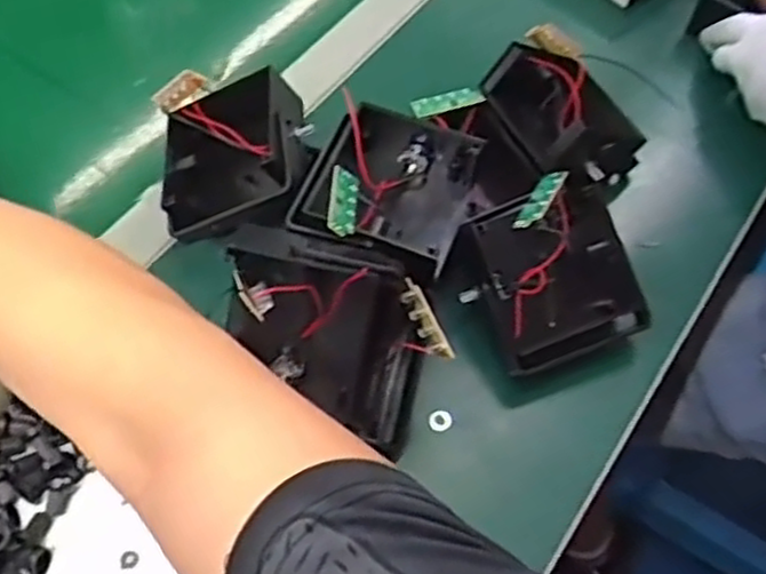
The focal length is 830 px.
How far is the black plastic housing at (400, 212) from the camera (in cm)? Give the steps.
Edges: (317, 159), (466, 218)
Physical size: about 9.5 cm
Apparent size = sqrt((466 - 317)^2 + (218 - 159)^2) = 160 px
Depth = focal length * physical size / apparent size = 830 * 9.5 / 160 = 49.3 cm
